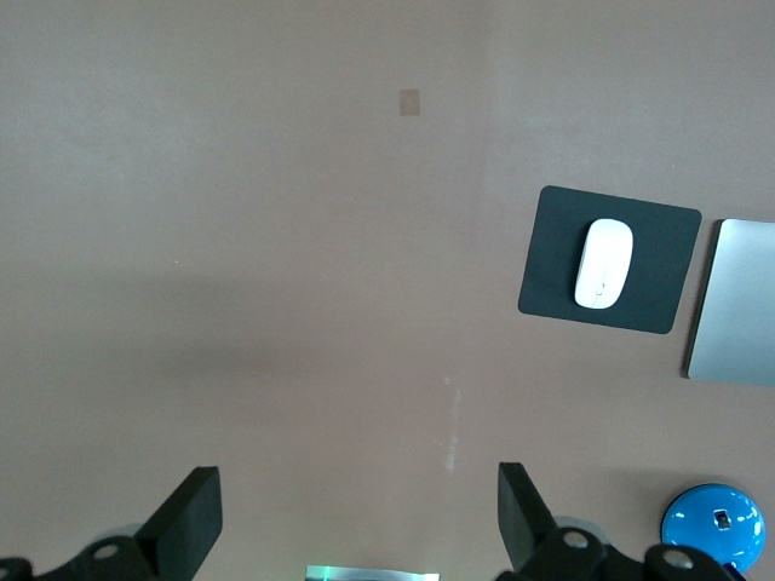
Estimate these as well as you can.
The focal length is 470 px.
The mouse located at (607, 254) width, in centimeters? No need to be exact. 6
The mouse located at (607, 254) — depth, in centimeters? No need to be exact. 57
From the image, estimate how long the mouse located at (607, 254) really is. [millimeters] 109
